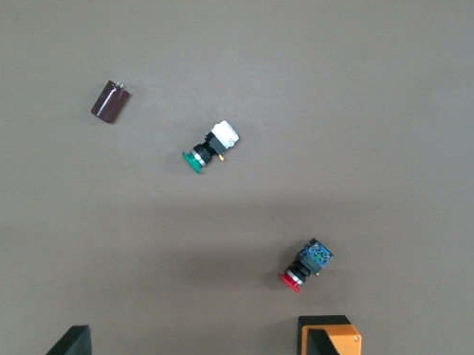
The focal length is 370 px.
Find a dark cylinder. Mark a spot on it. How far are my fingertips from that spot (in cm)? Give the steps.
Where the fingertips would meet: at (201, 336), depth ≈ 16.4 cm
Dark cylinder: at (111, 102), depth ≈ 49.3 cm
Forward = object depth - fingertip depth = 49.3 - 16.4 = 32.9 cm
Right of the fingertips ≈ -14.4 cm
Down from the fingertips ≈ -19.5 cm
Distance = √(forward² + right² + down²) = √(32.9² + (-14.4)² + (-19.5)²) = 40.9 cm
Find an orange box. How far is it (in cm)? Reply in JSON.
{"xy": [347, 349], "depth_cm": 51.2}
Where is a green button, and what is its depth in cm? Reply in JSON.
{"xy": [210, 149], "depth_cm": 50.5}
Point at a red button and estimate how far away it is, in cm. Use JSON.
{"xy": [305, 264], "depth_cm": 52.9}
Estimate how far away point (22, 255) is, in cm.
54.7
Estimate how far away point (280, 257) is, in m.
0.554
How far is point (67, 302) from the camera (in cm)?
55.9
